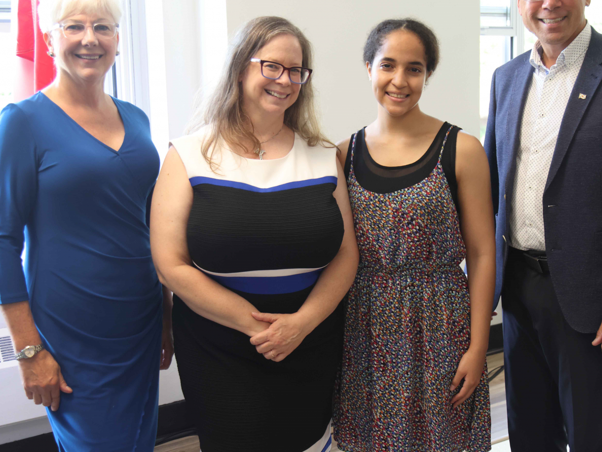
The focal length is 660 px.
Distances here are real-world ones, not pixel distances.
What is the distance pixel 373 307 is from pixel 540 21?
0.89 meters

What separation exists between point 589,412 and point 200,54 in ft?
7.01

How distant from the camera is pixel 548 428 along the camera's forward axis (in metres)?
1.91

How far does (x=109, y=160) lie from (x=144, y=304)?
0.38 meters

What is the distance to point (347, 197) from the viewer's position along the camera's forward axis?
5.49 feet

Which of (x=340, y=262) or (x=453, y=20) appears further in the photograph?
(x=453, y=20)

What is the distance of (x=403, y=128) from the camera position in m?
1.71

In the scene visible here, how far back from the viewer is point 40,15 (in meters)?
1.64

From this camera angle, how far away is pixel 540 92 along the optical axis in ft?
5.91

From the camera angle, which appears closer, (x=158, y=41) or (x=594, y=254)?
(x=594, y=254)

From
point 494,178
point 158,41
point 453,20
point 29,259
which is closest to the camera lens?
point 29,259

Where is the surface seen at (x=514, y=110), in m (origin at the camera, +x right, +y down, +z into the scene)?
(0.61, -0.33, 1.85)

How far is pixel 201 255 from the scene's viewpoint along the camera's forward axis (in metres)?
1.52

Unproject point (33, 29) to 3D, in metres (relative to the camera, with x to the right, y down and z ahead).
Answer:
(-0.93, -0.68, 2.34)

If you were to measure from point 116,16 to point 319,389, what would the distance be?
1.07 m

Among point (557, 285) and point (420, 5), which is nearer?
point (557, 285)

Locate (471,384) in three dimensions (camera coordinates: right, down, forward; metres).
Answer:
(0.44, 0.41, 1.67)

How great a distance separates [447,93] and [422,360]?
215 centimetres

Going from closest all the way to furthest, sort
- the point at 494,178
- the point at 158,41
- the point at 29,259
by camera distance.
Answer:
the point at 29,259 → the point at 494,178 → the point at 158,41

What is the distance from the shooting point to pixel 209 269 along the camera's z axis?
5.05ft

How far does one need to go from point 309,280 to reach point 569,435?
860 millimetres

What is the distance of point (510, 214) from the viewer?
6.10 feet

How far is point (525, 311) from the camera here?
188 cm
